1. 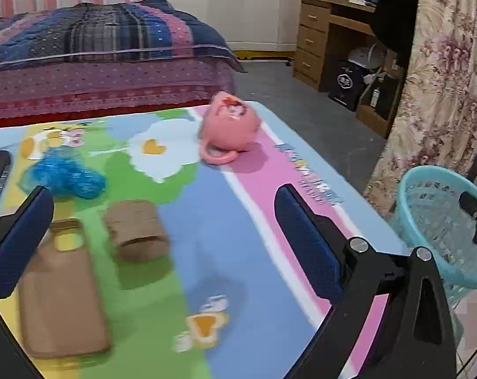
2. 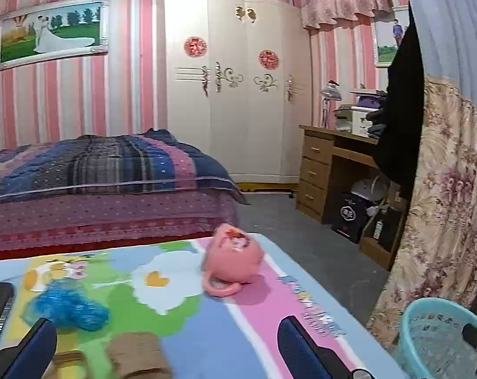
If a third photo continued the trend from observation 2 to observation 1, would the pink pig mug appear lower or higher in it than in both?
higher
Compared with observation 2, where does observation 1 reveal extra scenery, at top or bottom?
bottom
